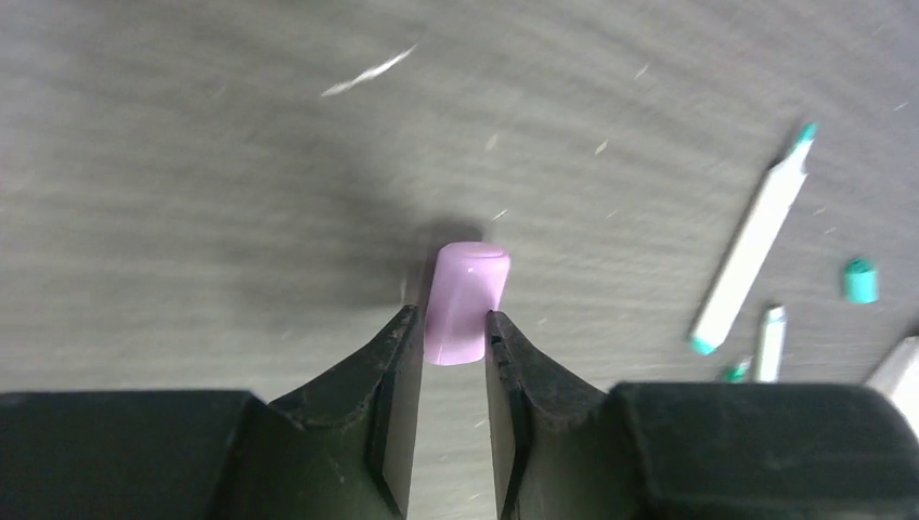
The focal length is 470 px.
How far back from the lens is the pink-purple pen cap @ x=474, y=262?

Maybe 13.9 cm.

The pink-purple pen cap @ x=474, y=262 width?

About 2.0 cm.

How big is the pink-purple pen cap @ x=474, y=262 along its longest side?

4.0 cm, roughly.

